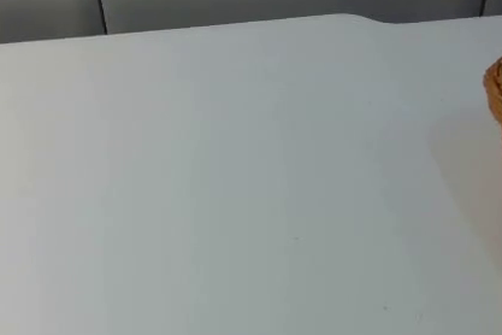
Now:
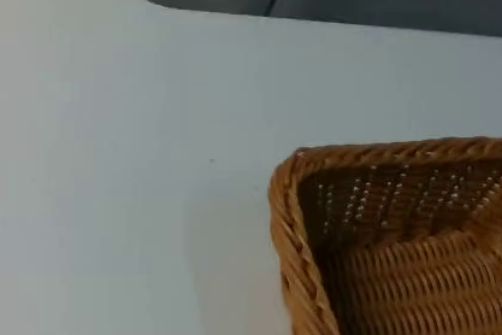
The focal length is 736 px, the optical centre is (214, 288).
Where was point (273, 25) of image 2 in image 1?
[488, 23]
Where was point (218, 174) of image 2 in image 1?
[453, 106]
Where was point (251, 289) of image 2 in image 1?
[484, 164]
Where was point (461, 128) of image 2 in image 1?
out of view
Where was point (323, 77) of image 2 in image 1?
out of view
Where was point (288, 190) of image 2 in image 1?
[498, 79]
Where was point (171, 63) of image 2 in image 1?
[413, 52]
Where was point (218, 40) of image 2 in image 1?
[446, 36]
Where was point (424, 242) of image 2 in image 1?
out of view
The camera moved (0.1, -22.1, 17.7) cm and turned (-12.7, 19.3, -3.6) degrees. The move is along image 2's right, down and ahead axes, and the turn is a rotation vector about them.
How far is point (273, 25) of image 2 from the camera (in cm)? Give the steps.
Same point in image 1: (488, 23)
Lens distortion: small
Without the rotation = (488, 23) rotated by (12.7, -19.3, 3.6) degrees = (264, -142)
Shift in y = -142 - 25 = -167 px
Pixels from centre = -142 - 288 = -430 px
Depth = (focal length * move down - pixels from centre * move ahead) / shift = (736 * (-22.1) - (-430) * 17.7) / (-167) = (-16265.6 - (-7611)) / (-167) = -8654.6 / (-167) = 51.8 cm
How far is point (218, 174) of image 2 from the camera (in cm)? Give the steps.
Same point in image 1: (453, 106)
Lens distortion: small
Without the rotation = (453, 106) rotated by (12.7, -19.3, 3.6) degrees = (221, -57)
Shift in y = -57 - 174 = -231 px
Pixels from centre = -57 - 288 = -345 px
Depth = (focal length * move down - pixels from centre * move ahead) / shift = (736 * (-22.1) - (-345) * 17.7) / (-231) = (-16265.6 - (-6106.5)) / (-231) = -10159.1 / (-231) = 44.0 cm
